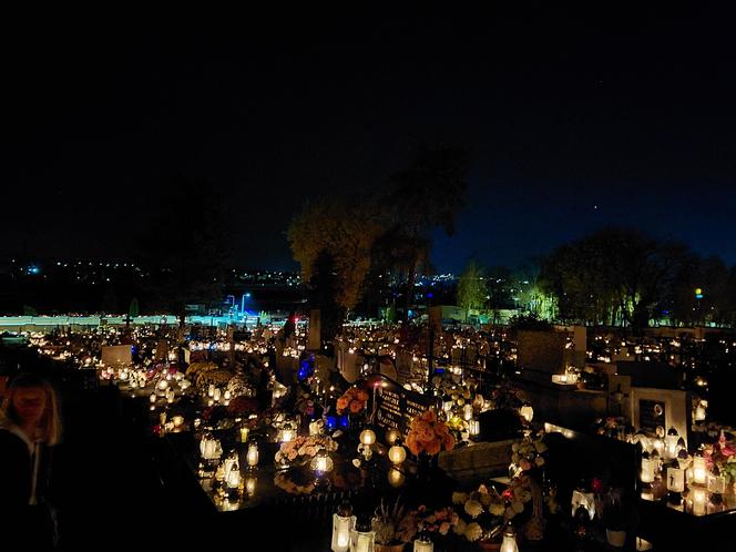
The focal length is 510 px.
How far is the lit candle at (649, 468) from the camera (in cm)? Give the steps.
Edge pixels: (650, 457), (647, 483)
Real span ≈ 35.7 cm
Apparent span = √((650 - 647)² + (483 - 457)²) = 26 px
Depth = focal length × real span / apparent span = 510 × 35.7 / 26 = 700.3 cm
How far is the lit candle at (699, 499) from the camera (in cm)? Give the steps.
Edge pixels: (697, 487), (701, 515)
Real span ≈ 36.1 cm
Apparent span = √((701 - 697)² + (515 - 487)²) = 28 px
Depth = focal length × real span / apparent span = 510 × 36.1 / 28 = 657.5 cm
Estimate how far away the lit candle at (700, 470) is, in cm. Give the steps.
Edge pixels: (699, 456), (699, 484)
Real span ≈ 37.5 cm
Apparent span = 484 - 456 = 28 px
Depth = focal length × real span / apparent span = 510 × 37.5 / 28 = 683.0 cm
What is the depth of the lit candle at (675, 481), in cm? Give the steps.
Edge pixels: (675, 467), (675, 492)
Real span ≈ 33.2 cm
Apparent span = 492 - 467 = 25 px
Depth = focal length × real span / apparent span = 510 × 33.2 / 25 = 677.3 cm
